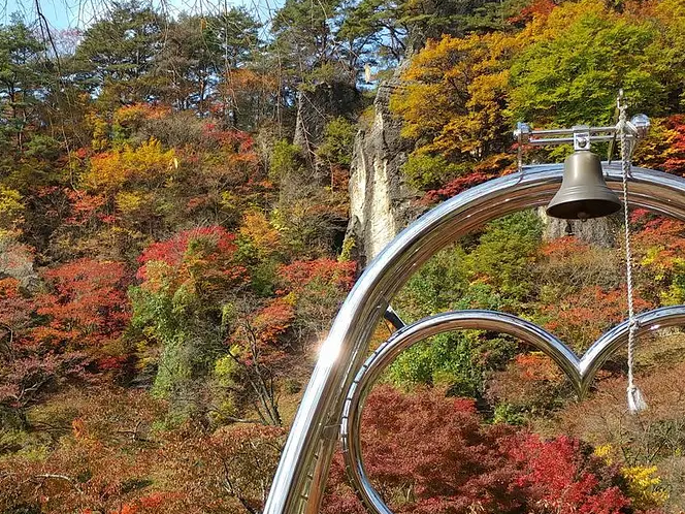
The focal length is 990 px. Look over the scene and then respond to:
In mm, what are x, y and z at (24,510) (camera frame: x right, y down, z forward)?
(-4123, 3293, 12267)

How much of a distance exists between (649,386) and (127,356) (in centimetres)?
943

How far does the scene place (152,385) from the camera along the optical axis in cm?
1810

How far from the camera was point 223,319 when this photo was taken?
17710 mm

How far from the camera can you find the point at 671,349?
49.7ft

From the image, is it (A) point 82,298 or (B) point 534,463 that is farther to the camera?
(A) point 82,298

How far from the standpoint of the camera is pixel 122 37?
229 cm

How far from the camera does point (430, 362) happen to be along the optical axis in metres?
15.6

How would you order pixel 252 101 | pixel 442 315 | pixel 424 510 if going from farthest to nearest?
pixel 252 101
pixel 424 510
pixel 442 315

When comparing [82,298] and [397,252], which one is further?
[82,298]

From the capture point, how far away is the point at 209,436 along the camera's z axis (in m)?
8.55

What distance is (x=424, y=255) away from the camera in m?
2.27

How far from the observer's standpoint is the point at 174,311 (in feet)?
59.0

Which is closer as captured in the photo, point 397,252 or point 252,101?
point 397,252

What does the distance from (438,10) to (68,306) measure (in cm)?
936

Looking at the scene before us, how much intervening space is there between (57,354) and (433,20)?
9.74 meters

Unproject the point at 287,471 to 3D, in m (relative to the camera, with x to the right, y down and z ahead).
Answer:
(-0.11, 0.42, 1.91)

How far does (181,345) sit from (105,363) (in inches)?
68.9

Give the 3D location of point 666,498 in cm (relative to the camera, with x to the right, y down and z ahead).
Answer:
(345, 262, 1124)

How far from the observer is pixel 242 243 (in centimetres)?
1909

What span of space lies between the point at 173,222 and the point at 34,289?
3.28 metres

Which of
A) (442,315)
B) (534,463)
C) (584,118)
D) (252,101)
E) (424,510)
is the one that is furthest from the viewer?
(252,101)

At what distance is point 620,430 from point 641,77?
658 cm
